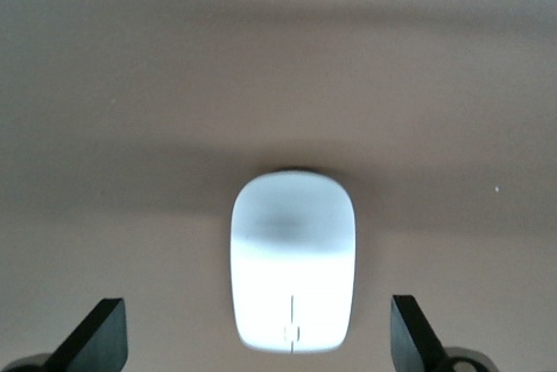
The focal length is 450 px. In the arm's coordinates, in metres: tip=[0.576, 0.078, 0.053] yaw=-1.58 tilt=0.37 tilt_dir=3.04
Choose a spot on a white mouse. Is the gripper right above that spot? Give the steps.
White mouse: at (294, 217)
Where the gripper would land: (269, 226)
Offset right in the picture ≈ 0.011 m
Offset up in the picture ≈ 0.004 m
Picture right, in the arm's axes = (cos(yaw), sin(yaw)) = (cos(-1.58), sin(-1.58)) = (-0.009, -1.000)
Picture up, in the arm's axes = (-sin(yaw), cos(yaw)) = (1.000, -0.009)
Move = offset right · picture right + offset up · picture up = 0.011 · (-0.009, -1.000) + 0.004 · (1.000, -0.009) = (0.004, -0.011) m
New position = tip + move = (0.576, 0.078) + (0.004, -0.011) = (0.580, 0.067) m
Distance to move = √(0.004² + (-0.011)²) = 0.012 m
Lined up (within 0.02 m)? 0.012 < 0.02, so yes
